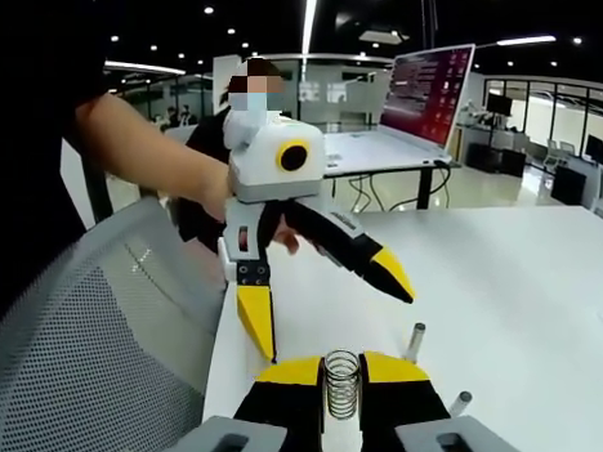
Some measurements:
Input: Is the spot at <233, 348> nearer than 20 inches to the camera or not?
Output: yes
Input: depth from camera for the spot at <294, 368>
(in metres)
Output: 0.09 metres
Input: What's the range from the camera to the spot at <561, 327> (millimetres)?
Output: 230 millimetres
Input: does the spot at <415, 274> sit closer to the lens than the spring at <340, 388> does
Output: no
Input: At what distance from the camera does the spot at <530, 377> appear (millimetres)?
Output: 184 millimetres
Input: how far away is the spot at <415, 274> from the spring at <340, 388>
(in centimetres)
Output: 33 centimetres
